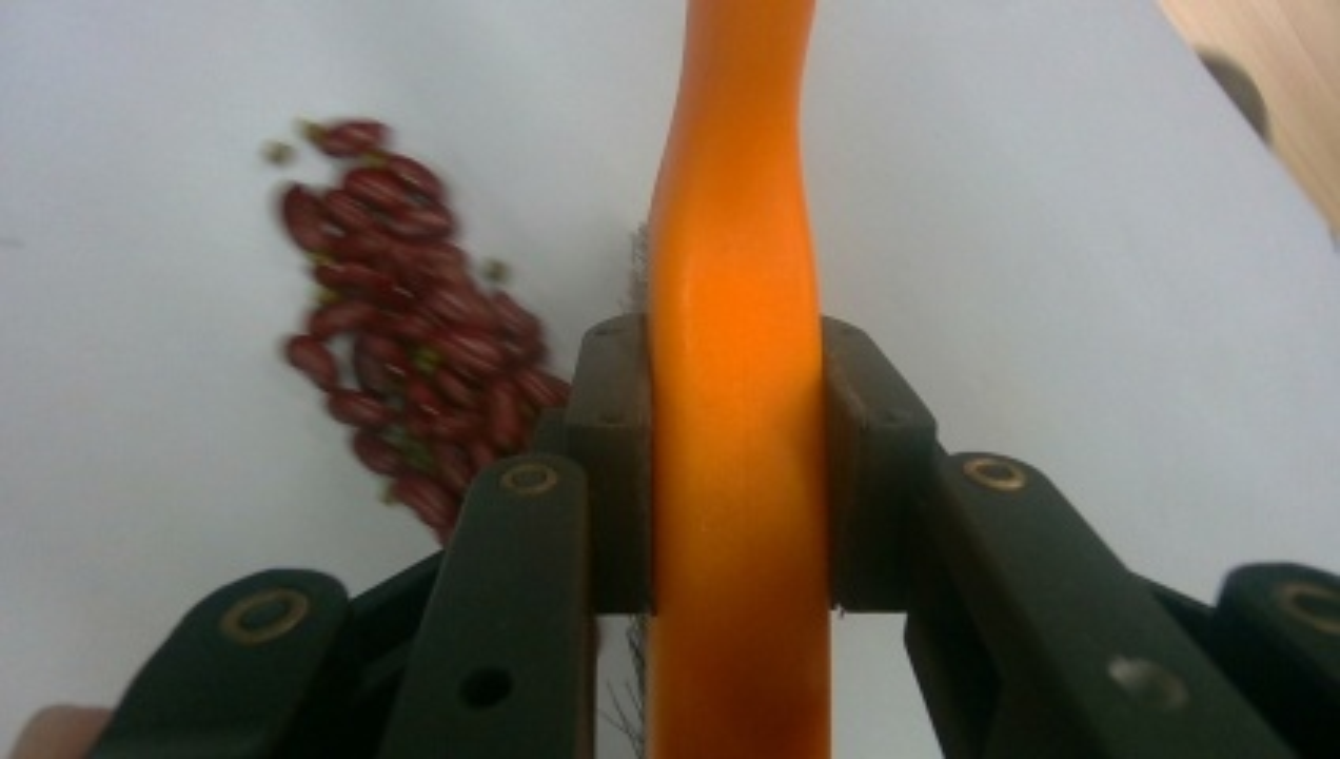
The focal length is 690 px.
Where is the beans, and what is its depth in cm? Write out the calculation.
Location: (415, 387)
Edge pixels: (311, 378), (467, 263)
Apparent span = √((467 − 311)² + (378 − 263)²) = 194 px
True span ≈ 4.3 cm
Distance = focal length × true span / apparent span = 690 × 4.3 / 194 = 15.3 cm
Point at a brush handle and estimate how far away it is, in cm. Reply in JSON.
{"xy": [737, 475], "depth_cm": 7.7}
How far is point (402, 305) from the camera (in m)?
0.157
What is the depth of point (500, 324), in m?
0.163
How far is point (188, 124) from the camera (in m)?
0.154
